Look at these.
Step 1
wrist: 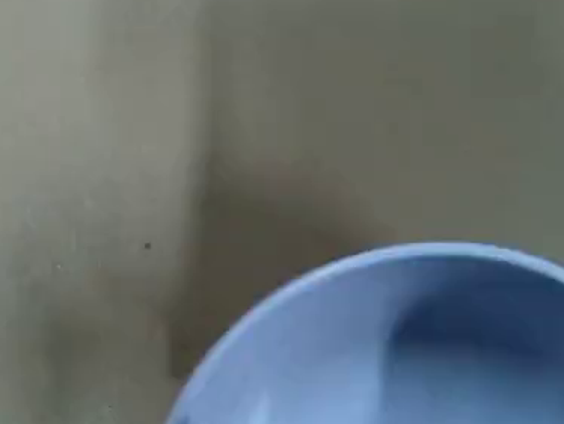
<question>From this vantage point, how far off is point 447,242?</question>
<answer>0.197 m</answer>
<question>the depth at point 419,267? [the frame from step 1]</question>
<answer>0.158 m</answer>
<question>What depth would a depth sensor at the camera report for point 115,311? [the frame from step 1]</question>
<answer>0.182 m</answer>
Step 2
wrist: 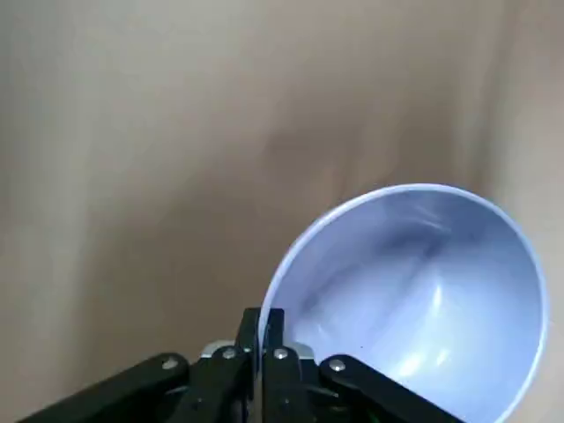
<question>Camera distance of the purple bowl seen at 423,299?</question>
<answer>0.176 m</answer>
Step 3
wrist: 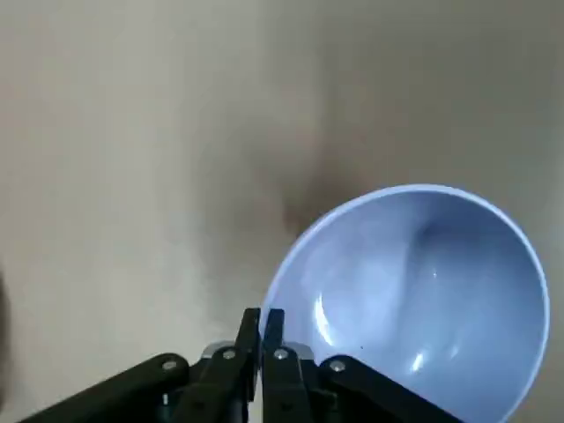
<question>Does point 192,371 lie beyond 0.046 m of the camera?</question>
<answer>yes</answer>
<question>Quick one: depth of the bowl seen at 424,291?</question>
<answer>0.179 m</answer>
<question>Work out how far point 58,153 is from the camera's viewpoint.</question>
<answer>0.219 m</answer>
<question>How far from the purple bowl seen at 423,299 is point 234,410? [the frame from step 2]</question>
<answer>0.115 m</answer>
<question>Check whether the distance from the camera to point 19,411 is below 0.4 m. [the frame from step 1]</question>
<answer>yes</answer>
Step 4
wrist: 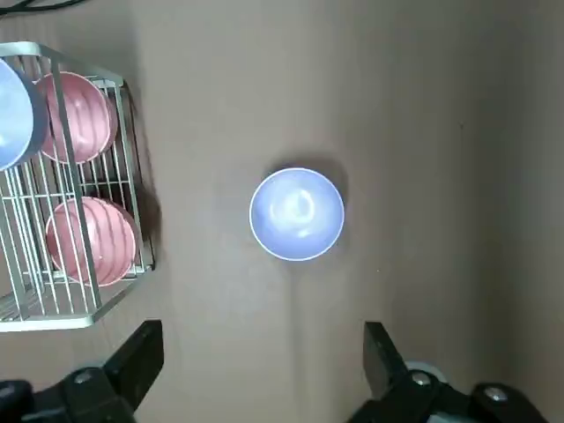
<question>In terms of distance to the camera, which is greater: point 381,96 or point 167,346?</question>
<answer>point 167,346</answer>
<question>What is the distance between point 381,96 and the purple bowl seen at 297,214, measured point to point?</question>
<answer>0.218 m</answer>
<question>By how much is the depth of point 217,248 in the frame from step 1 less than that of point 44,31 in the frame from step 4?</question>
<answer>0.329 m</answer>
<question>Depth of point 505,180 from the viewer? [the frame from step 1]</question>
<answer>0.199 m</answer>
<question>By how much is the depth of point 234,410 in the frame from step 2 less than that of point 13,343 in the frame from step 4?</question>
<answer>0.502 m</answer>
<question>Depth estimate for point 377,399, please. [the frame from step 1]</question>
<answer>0.180 m</answer>
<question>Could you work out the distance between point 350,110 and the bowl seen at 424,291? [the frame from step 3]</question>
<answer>0.111 m</answer>
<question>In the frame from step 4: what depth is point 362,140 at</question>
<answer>0.522 m</answer>
